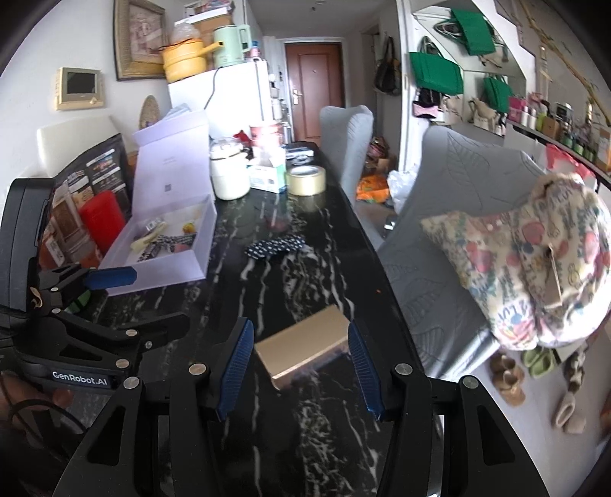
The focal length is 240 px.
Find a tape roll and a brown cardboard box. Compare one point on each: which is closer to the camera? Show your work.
Tape roll: at (306, 180), depth ≈ 54.7 cm
Brown cardboard box: at (306, 344), depth ≈ 22.4 cm
Compare the depths: 22.4 < 54.7
Answer: brown cardboard box
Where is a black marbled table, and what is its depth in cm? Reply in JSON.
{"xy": [306, 428], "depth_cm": 18.8}
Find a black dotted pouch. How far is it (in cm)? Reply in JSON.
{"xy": [275, 245], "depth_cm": 38.8}
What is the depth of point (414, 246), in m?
0.482
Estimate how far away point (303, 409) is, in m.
0.205
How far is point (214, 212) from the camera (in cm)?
50.6
